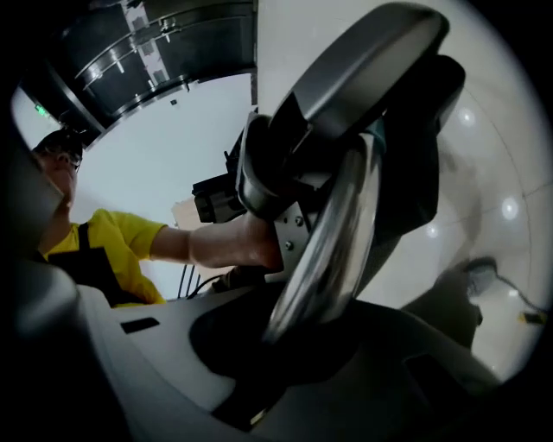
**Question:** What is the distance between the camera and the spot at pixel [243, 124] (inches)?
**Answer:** 74.2in

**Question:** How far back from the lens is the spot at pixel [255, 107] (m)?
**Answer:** 1.733m

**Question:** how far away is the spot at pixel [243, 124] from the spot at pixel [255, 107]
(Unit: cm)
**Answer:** 35.2cm

